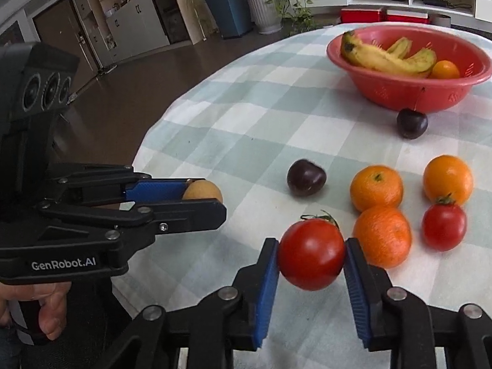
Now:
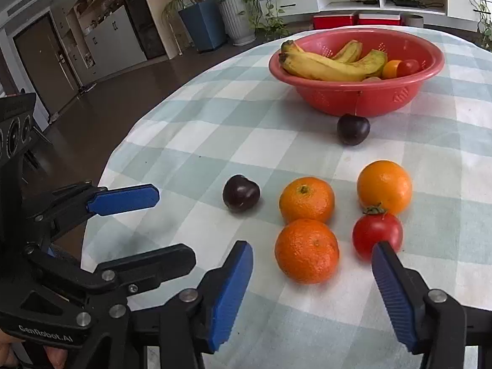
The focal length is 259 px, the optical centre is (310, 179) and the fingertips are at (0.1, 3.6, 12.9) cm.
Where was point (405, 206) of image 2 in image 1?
[466, 200]
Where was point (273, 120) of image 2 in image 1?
[327, 108]
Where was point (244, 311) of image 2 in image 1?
[314, 297]
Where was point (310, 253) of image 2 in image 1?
[392, 238]
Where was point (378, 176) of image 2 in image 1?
[444, 169]
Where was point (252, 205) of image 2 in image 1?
[318, 190]
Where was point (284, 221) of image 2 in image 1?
[355, 207]
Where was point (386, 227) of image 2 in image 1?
[454, 217]
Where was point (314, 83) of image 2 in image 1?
[379, 76]
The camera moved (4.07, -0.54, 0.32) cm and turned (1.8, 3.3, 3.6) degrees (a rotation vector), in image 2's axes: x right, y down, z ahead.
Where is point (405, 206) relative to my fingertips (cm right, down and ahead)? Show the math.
Match in image 1: (466, 200)
Lens distortion: too large to triangulate
Depth by eye ≈ 16.2 cm
Right of the camera ≈ 6.2 cm
Down from the camera ≈ 1.8 cm
Offset = (right, down, depth) - fingertips = (6.2, 1.8, 16.2) - (0.1, 3.6, 12.9) = (6.1, -1.8, 3.3) cm
Would closing now pinch that exact spot? no
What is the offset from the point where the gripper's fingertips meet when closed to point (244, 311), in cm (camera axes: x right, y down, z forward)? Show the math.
Match in image 1: (314, 297)
Lens distortion: too large to triangulate
Depth by eye ≈ 14.6 cm
Right of the camera ≈ -4.2 cm
Down from the camera ≈ 8.4 cm
Offset = (right, down, depth) - fingertips = (-4.2, 8.4, 14.6) - (0.1, 3.6, 12.9) = (-4.3, 4.8, 1.7) cm
Would closing now pinch that exact spot? no
